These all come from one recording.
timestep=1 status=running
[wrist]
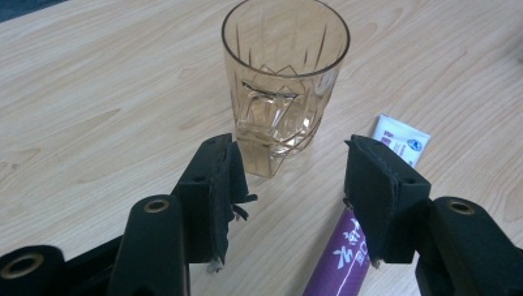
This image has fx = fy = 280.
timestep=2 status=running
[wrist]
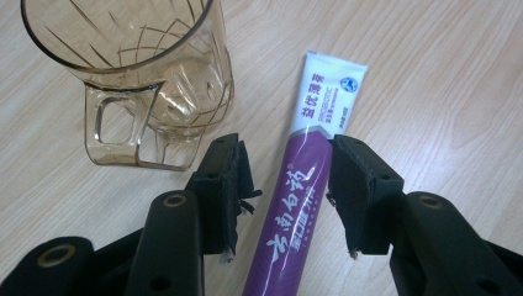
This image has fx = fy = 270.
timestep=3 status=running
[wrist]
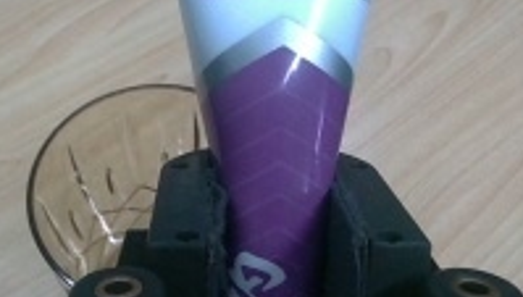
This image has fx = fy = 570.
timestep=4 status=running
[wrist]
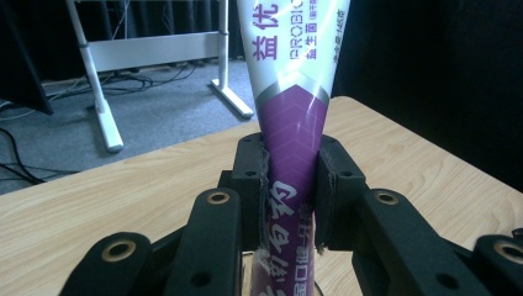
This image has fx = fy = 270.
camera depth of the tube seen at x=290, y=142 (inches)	3.5
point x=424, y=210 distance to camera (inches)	14.1
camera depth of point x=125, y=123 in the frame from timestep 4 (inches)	57.6
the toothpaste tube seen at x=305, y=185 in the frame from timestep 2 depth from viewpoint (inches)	6.3
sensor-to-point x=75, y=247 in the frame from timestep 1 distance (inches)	7.9
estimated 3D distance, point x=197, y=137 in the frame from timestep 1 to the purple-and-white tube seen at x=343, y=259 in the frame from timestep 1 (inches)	6.0
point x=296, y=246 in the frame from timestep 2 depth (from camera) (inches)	5.9
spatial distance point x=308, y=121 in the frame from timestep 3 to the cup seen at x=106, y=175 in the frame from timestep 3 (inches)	5.7
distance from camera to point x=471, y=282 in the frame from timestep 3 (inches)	3.0
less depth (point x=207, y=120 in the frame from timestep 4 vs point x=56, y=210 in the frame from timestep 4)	point x=56, y=210 in the frame from timestep 4
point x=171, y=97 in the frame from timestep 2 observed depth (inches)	5.0
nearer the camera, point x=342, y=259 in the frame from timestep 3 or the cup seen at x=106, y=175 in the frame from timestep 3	point x=342, y=259 in the frame from timestep 3
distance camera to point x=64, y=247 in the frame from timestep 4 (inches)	10.7
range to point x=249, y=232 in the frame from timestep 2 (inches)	7.0
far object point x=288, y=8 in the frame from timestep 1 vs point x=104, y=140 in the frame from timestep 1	point x=104, y=140 in the frame from timestep 1
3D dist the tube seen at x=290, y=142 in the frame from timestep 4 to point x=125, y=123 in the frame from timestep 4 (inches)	61.9
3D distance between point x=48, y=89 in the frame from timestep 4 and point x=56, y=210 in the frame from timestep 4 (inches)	71.6
